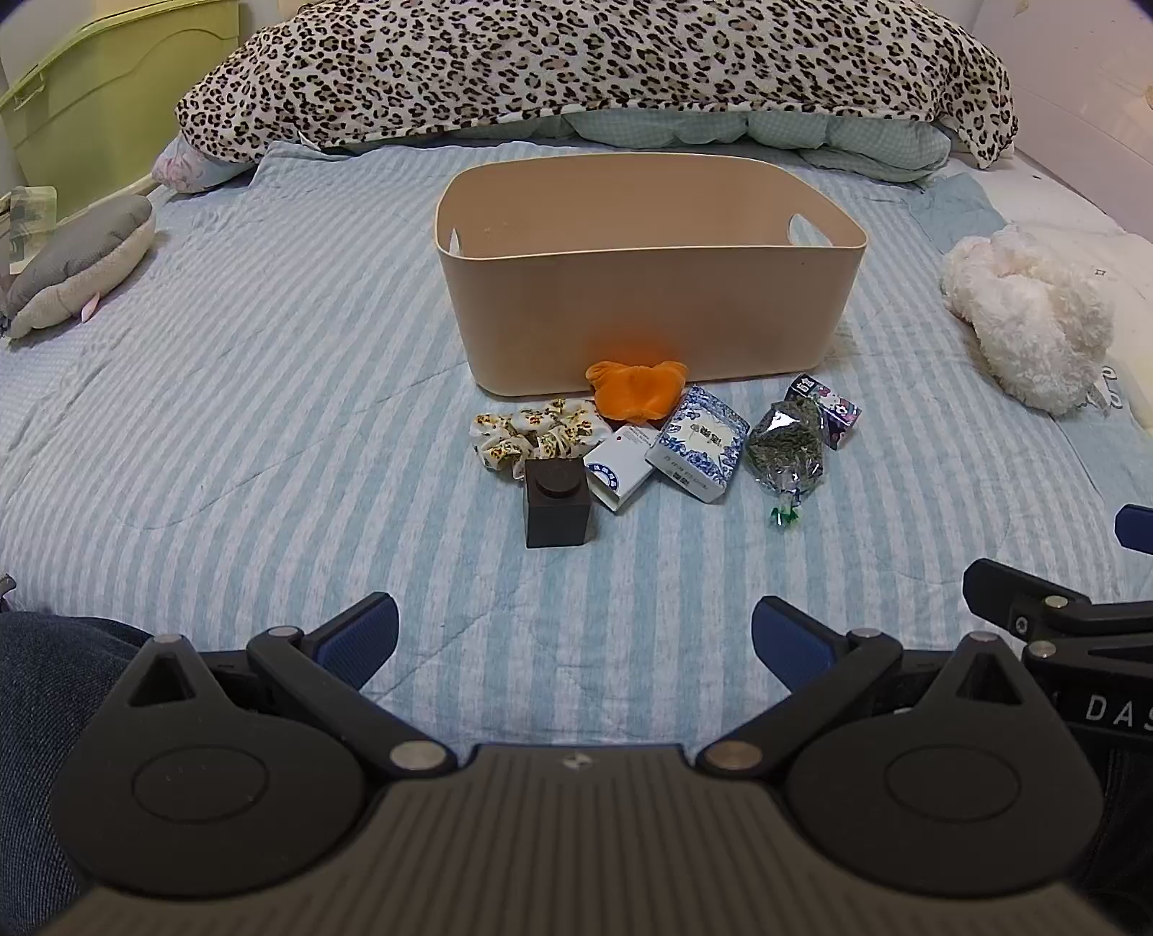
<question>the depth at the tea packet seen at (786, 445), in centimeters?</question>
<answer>It's roughly 31.6 cm from the lens.</answer>
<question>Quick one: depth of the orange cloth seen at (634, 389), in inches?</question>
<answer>The camera is 12.8 in from the orange cloth seen at (634, 389).</answer>
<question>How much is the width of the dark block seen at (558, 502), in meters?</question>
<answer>Something like 0.033 m.</answer>
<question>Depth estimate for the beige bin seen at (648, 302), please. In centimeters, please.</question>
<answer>It's roughly 31.1 cm from the lens.</answer>
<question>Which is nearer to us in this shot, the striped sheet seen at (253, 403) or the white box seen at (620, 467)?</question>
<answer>The closer one is the white box.</answer>
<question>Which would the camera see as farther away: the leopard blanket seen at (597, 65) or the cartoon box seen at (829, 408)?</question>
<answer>The leopard blanket.</answer>
